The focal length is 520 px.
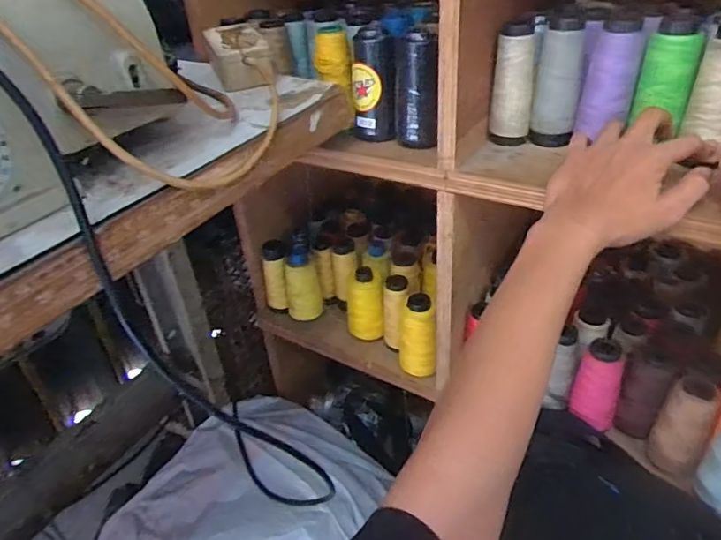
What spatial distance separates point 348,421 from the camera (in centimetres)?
92.2

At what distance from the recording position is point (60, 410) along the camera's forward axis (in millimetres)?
1094

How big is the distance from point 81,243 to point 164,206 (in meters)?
0.068

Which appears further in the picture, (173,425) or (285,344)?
(173,425)

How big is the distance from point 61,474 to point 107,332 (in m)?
0.371

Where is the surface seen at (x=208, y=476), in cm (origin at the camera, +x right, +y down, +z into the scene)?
(-21.8, 29.6, 74.5)

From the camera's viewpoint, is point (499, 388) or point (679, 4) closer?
point (499, 388)

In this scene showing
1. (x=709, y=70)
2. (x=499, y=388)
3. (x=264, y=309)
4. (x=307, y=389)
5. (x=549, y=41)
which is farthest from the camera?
(x=307, y=389)

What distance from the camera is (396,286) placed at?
2.241ft

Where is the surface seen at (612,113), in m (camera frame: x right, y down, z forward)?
(0.239, -0.149, 0.492)

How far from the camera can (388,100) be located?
546mm

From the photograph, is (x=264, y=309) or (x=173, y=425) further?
(x=173, y=425)

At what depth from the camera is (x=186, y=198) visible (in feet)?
1.299

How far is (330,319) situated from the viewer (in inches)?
31.38

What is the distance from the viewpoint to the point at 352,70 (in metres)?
0.547

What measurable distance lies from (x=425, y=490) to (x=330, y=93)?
383 mm

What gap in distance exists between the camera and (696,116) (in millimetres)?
448

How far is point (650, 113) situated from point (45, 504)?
35.38 inches

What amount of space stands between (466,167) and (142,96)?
283 mm

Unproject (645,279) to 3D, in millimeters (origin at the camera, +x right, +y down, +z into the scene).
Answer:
(367, 12, 669)

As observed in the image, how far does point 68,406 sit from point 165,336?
0.416 meters

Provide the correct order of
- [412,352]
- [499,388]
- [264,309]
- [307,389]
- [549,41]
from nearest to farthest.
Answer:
[499,388], [549,41], [412,352], [264,309], [307,389]

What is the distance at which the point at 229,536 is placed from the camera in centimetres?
66.3
